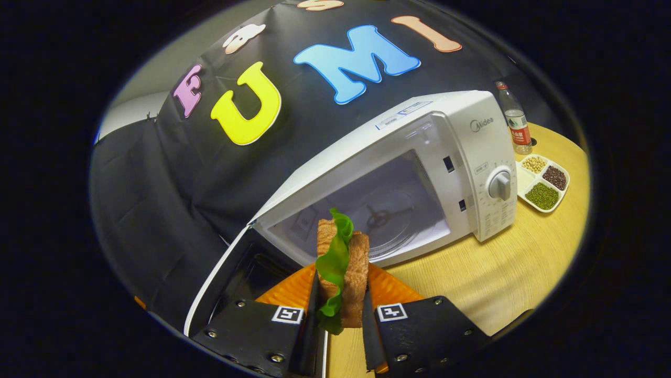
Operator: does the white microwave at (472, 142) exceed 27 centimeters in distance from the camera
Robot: No.
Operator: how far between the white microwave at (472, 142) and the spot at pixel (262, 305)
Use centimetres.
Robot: It's about 20.8 centimeters.
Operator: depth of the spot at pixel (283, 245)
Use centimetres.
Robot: Looks like 26.1 centimeters.
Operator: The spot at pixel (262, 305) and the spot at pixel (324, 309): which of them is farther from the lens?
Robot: I'd go with the spot at pixel (324, 309).
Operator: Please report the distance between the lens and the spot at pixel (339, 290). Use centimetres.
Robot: Estimated at 9.7 centimeters.
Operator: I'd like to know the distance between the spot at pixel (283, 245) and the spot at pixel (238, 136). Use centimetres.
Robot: The distance is about 50.1 centimeters.
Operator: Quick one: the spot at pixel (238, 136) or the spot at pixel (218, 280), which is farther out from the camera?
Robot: My answer is the spot at pixel (238, 136).
